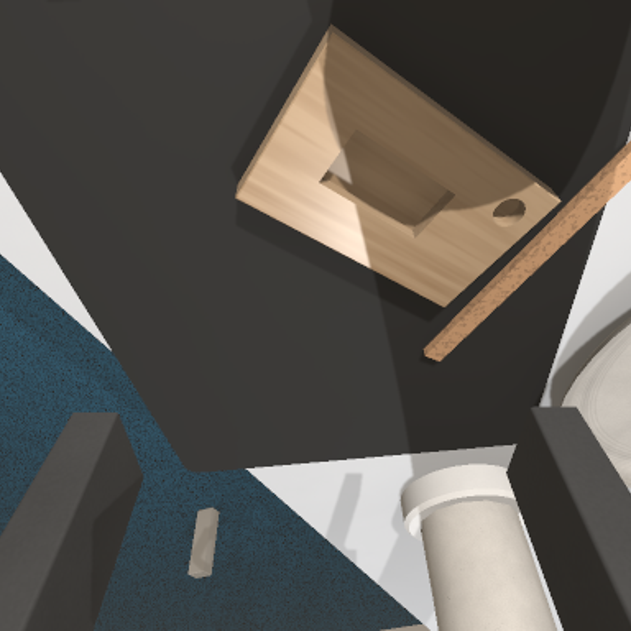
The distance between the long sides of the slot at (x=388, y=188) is 2.2 cm.
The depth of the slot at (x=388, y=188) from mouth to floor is 0.6 cm.
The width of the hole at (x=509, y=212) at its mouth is 1.2 cm.
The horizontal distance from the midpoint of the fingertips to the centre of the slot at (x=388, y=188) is 2.8 cm.
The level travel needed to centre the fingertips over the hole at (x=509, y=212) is 7.1 cm.
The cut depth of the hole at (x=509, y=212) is 0.6 cm.
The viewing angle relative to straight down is 43°.
